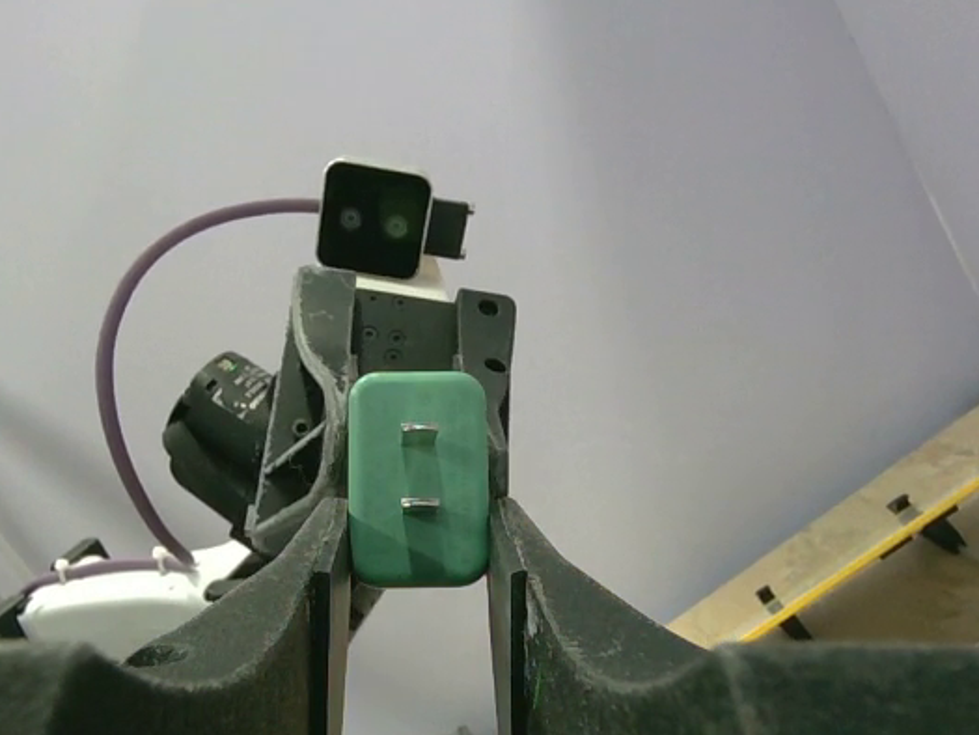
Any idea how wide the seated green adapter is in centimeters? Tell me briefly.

It measures about 2.5 cm.

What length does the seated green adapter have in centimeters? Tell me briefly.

My estimate is 4.0 cm.

